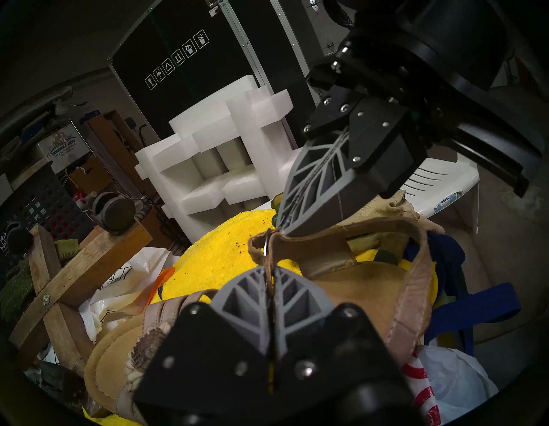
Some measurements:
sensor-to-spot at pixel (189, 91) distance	1076mm
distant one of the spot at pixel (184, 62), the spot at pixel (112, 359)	the spot at pixel (184, 62)
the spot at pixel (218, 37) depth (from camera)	868mm
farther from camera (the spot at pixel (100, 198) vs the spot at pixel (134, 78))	the spot at pixel (134, 78)
